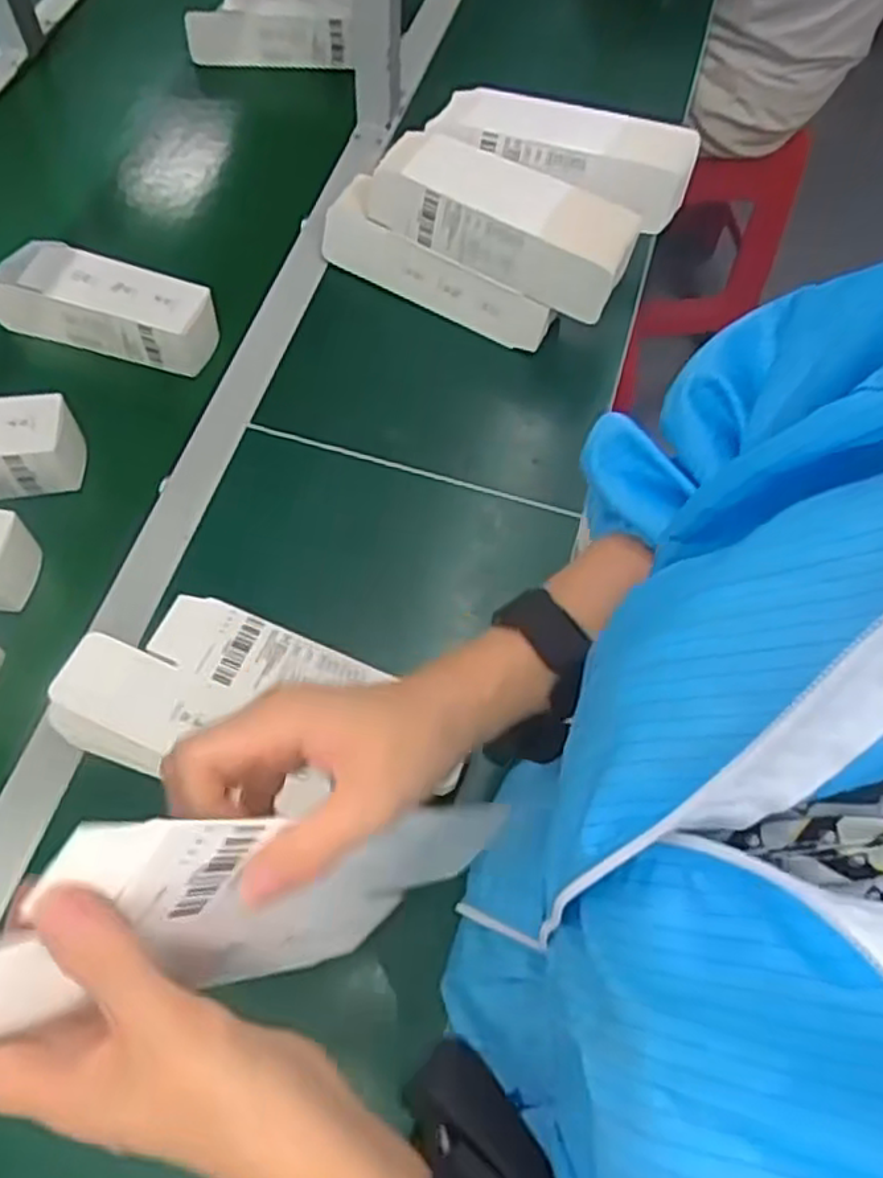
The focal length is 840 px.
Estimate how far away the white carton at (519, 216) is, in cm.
72.3
